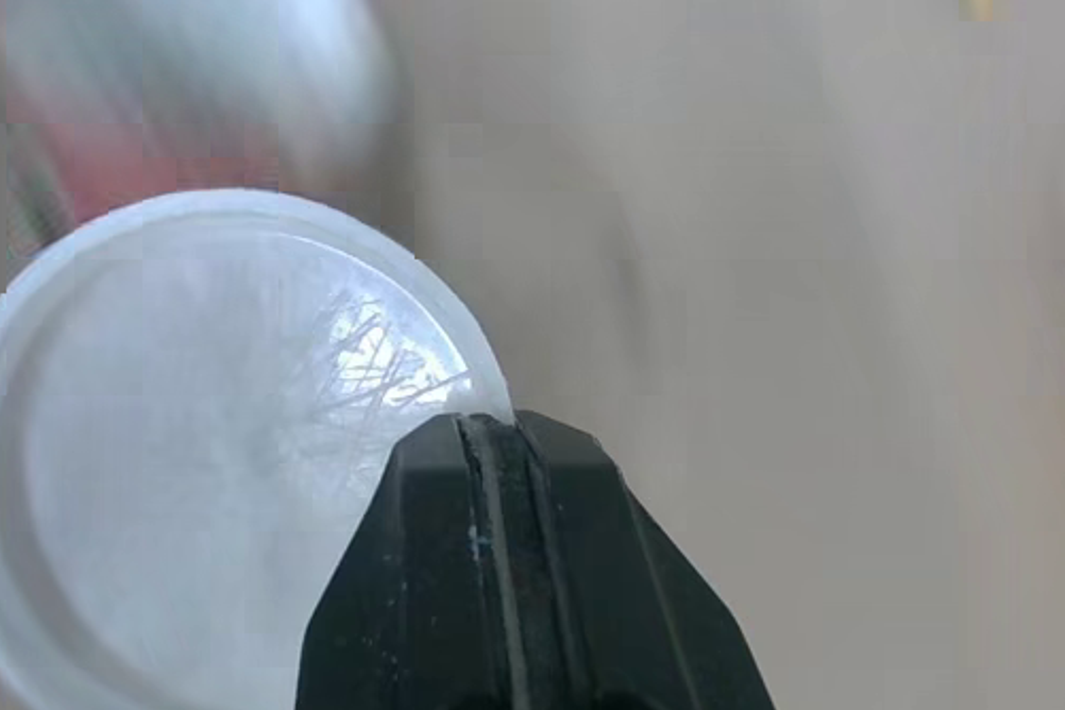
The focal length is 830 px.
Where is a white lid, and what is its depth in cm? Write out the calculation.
Position in the image: (181, 402)
Edges: (32, 707), (343, 214)
Size in pixels = sqrt((343 - 32)^2 + (707 - 214)^2) = 583 px
Real size ≈ 6.9 cm
Distance = focal length * real size / size in pixels = 830 * 6.9 / 583 = 9.8 cm
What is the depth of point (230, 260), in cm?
10.7
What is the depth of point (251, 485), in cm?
10.7
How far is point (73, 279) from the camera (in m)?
0.10
